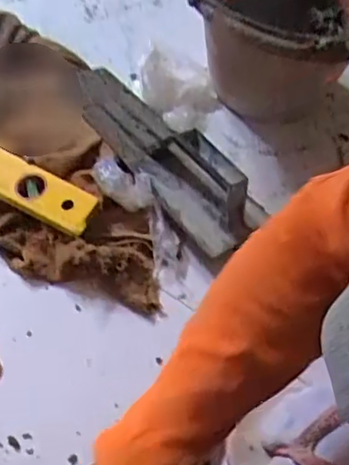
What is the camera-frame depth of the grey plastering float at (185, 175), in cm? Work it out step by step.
Opposite edges: (80, 72), (247, 239)
Real size across the line of sight ≈ 27.3 cm
Size in the image = √((247 - 80)² + (239 - 72)²) = 236 px
Focal length ≈ 580 px
Depth = focal length × real size / size in the image = 580 × 27.3 / 236 = 67.1 cm
